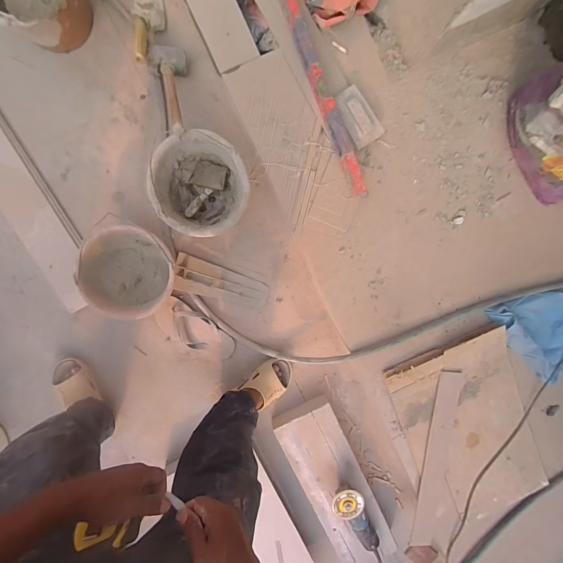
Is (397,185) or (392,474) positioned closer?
(397,185)

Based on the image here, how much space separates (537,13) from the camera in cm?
92.0

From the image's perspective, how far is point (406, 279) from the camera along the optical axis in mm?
972

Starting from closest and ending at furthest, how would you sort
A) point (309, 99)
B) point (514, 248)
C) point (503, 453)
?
point (309, 99), point (514, 248), point (503, 453)

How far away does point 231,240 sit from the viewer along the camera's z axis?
3.195ft

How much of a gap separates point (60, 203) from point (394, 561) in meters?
1.611

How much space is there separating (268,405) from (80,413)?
519 millimetres

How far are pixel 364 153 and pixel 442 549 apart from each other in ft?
4.563

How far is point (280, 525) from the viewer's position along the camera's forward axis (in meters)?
0.986

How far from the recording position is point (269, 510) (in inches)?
38.79

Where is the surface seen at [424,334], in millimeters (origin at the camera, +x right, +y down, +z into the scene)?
(467, 177, 1027)

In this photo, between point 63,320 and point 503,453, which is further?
point 503,453

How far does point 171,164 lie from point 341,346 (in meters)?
0.715

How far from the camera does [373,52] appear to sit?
0.894 meters

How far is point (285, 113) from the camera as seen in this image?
86.0cm

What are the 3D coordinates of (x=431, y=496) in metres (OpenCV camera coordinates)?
(0.543, 0.783, 1.107)

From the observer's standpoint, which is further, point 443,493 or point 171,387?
point 443,493

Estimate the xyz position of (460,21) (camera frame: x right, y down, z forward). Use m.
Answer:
(0.399, -0.575, 0.739)

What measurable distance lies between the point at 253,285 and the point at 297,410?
44.6cm

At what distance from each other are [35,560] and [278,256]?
79.8cm

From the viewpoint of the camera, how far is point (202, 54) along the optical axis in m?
0.894

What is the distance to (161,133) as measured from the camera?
0.942m

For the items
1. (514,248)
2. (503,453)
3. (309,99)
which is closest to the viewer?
(309,99)
